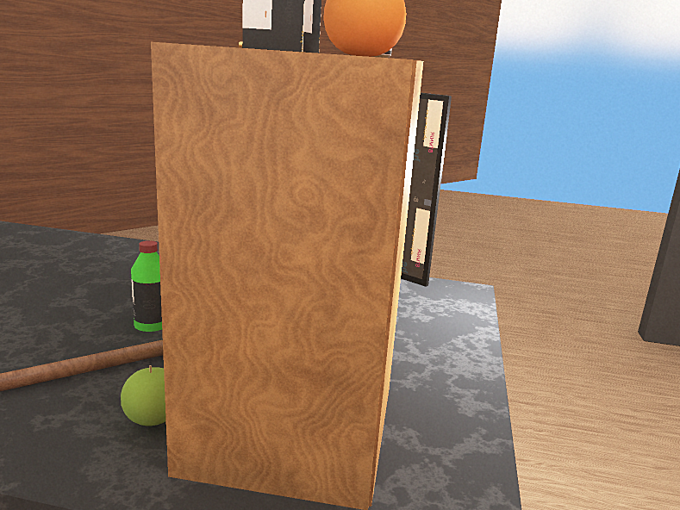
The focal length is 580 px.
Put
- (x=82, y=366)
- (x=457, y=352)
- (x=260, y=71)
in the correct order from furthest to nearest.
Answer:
(x=457, y=352) → (x=82, y=366) → (x=260, y=71)

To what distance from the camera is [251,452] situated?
0.65 meters

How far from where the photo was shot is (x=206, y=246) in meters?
0.58

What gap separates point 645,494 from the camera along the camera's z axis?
5.244ft

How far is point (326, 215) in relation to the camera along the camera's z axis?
55.1cm

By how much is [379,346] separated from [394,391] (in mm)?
329

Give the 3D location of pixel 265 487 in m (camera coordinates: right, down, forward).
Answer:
(-0.086, 0.268, 0.665)

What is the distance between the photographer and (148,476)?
0.68 meters

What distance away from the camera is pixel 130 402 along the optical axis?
739 millimetres

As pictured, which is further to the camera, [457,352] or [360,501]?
[457,352]

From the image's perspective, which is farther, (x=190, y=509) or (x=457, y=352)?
(x=457, y=352)

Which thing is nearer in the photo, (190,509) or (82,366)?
(190,509)

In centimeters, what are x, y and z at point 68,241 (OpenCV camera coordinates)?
(-68.0, -3.3, 144.9)

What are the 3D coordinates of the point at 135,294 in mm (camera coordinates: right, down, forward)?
(-356, 68, 1006)

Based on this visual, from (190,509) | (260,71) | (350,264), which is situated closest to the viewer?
(260,71)

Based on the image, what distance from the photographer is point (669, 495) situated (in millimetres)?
1598

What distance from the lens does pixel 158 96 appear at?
0.54m

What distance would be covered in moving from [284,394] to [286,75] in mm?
329

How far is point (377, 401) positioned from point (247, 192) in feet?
0.83

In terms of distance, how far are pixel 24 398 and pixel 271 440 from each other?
0.41 meters

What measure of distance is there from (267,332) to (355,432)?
145mm

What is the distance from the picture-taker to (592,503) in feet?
5.09

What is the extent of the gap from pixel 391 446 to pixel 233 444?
22.1 centimetres
